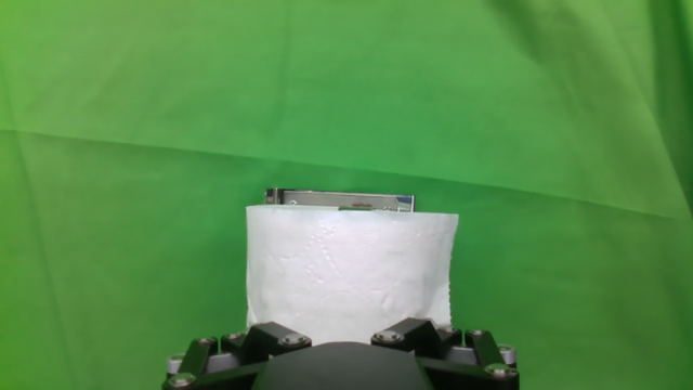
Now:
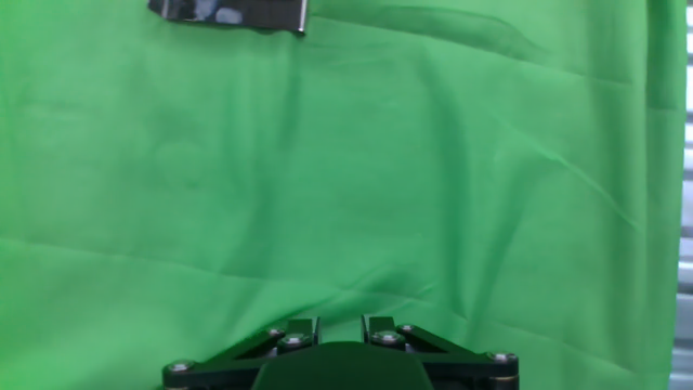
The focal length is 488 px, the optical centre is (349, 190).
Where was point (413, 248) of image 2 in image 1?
out of view
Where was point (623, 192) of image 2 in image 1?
out of view
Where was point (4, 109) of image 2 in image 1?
out of view
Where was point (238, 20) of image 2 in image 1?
out of view
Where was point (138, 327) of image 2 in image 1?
out of view
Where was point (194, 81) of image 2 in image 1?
out of view
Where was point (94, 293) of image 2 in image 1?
out of view
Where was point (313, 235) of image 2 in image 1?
out of view
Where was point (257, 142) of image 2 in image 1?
out of view
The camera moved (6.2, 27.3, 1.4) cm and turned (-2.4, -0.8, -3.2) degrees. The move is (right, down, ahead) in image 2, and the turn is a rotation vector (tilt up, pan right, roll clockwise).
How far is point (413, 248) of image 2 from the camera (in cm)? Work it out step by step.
Match in image 1: out of view, so can't triangulate
Depth by eye ≈ 33.3 cm
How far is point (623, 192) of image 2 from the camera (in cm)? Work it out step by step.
Match in image 1: out of view, so can't triangulate
Depth by eye ≈ 33.0 cm
